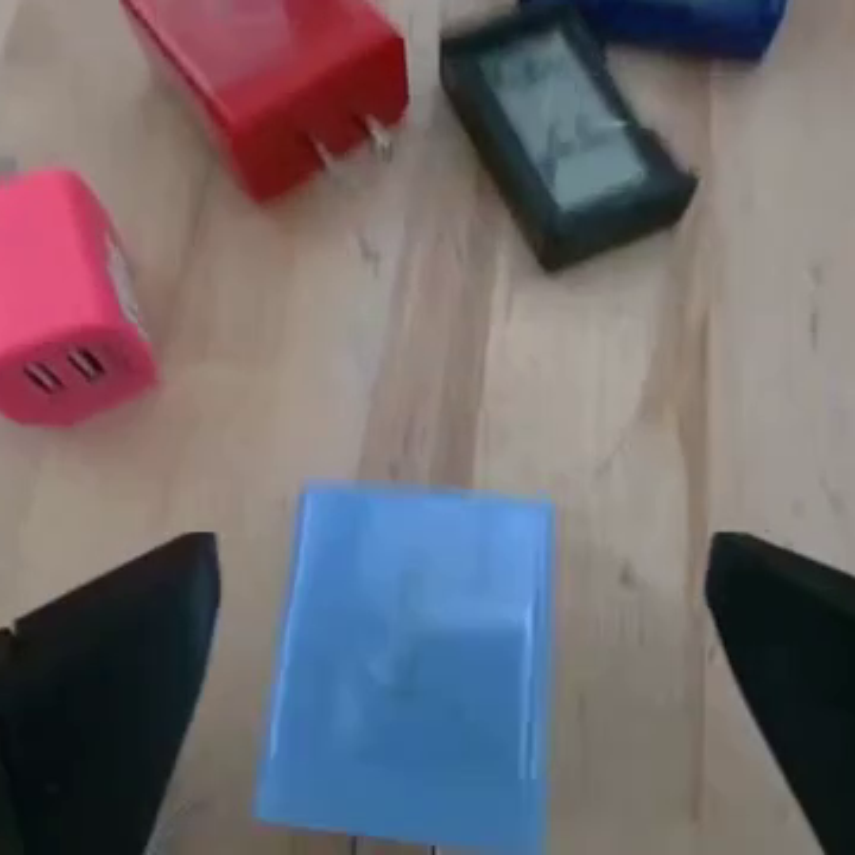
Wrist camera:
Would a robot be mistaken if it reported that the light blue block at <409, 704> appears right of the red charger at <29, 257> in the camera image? No
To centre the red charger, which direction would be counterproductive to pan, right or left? Right
